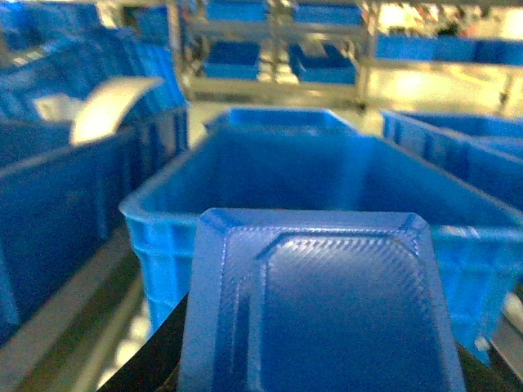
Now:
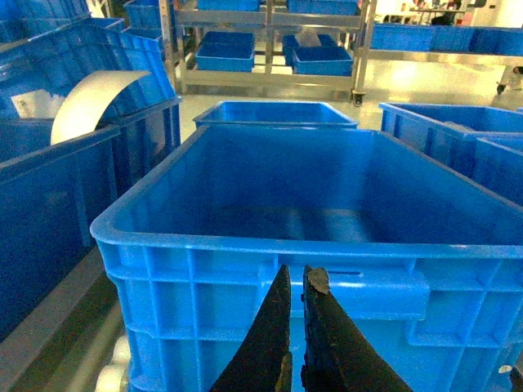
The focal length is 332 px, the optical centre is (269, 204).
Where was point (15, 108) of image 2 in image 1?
[38, 111]
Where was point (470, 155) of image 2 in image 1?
[464, 159]
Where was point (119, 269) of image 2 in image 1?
[144, 245]
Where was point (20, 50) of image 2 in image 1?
[45, 57]
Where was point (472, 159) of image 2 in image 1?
[466, 163]
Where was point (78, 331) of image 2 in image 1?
[98, 311]
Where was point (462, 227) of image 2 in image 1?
[449, 220]
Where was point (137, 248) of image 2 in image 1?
[161, 226]
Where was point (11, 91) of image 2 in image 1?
[35, 95]
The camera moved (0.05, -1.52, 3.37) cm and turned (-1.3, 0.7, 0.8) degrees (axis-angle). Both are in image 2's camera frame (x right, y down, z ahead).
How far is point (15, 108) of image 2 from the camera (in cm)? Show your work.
Match in image 1: (38, 111)
Lens distortion: small
With the camera's turn undone = (38, 111) rotated by (1.3, -0.7, -0.8) degrees = (29, 105)
Shift in x = 29 − 15 = 14 px
Pixels from centre = 29 − 269 = -240 px
Depth = (focal length × move right − pixels from centre × move ahead) / shift = (332 × 0.05 − (-240) × 3.37) / 14 = (16.6 − (-808.8)) / 14 = 825.4 / 14 = 59.0 cm
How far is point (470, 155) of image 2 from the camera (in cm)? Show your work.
Match in image 1: (464, 159)
Lens distortion: small
With the camera's turn undone = (464, 159) rotated by (1.3, -0.7, -0.8) degrees = (459, 149)
Shift in x = 459 − 470 = -11 px
Pixels from centre = 459 − 269 = 190 px
Depth = (focal length × move right − pixels from centre × move ahead) / shift = (332 × 0.05 − 190 × 3.37) / (-11) = (16.6 − 640.3) / (-11) = -623.7 / (-11) = 56.7 cm
